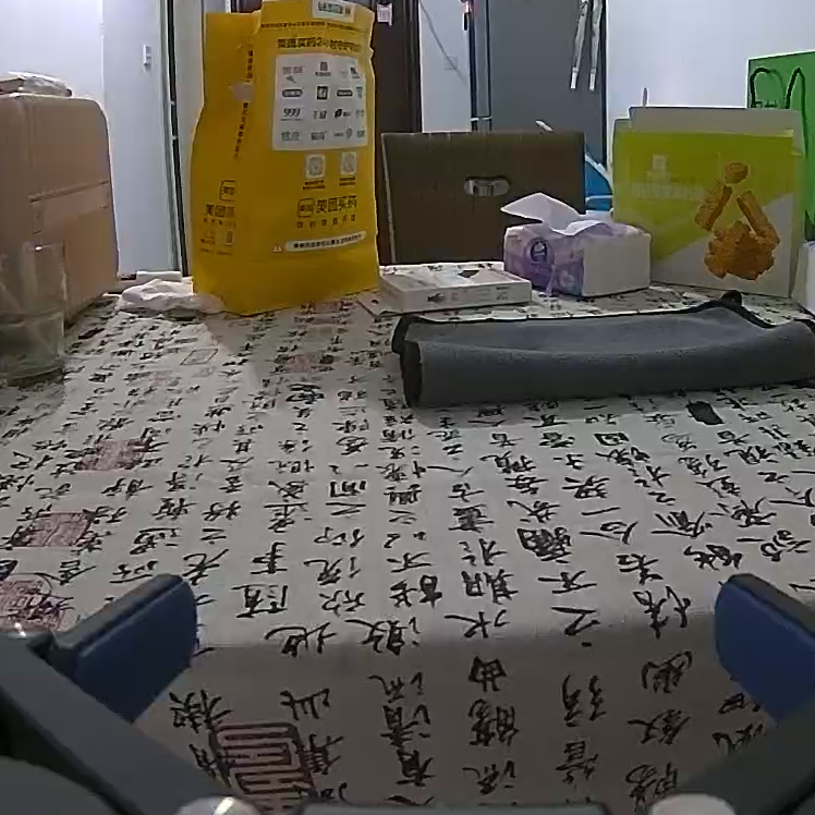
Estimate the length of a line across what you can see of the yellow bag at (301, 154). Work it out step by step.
Physical span ≈ 18.6 cm
Opposite edges: (193, 156), (373, 153)
Span in the image = √((373 - 193)² + (156 - 153)²) = 180 px
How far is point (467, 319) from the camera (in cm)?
74.7
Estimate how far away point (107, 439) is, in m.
0.466
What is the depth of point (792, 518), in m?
0.350
